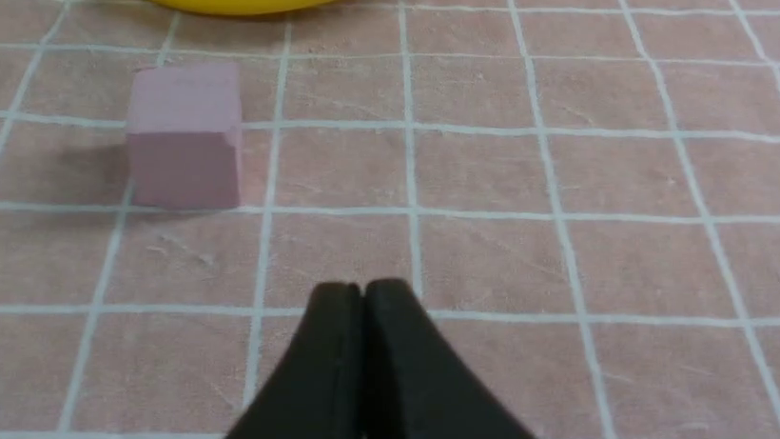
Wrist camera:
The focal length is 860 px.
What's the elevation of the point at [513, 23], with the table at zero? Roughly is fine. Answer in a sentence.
Measured up from the table, the point at [513, 23] is at 0 millimetres.
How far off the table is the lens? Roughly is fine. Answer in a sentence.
The camera is 218 millimetres above the table.
